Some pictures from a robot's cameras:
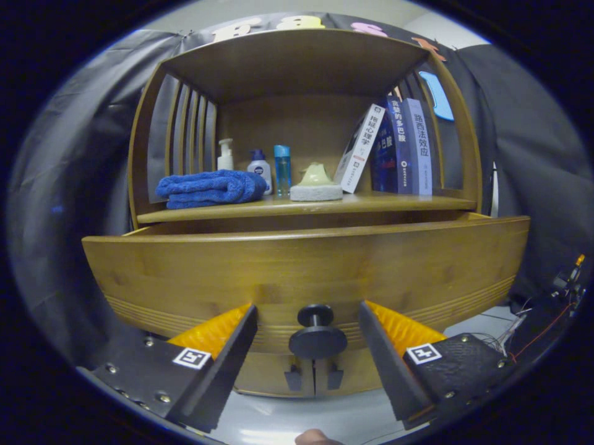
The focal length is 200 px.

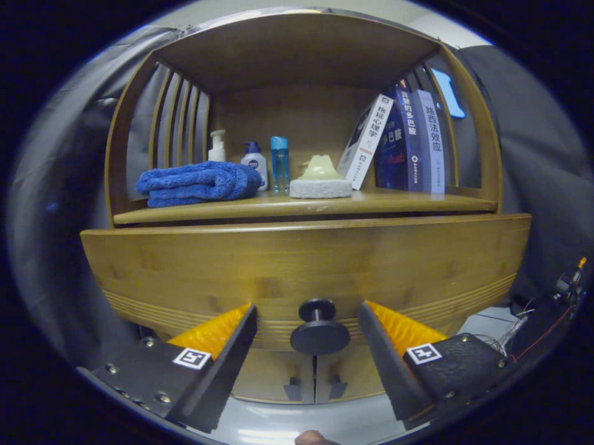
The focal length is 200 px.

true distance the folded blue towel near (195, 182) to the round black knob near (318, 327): 24 cm
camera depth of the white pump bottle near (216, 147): 44 cm
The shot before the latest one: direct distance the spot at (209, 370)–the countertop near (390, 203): 26 cm
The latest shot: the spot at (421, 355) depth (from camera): 6 cm
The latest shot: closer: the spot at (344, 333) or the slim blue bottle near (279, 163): the spot at (344, 333)
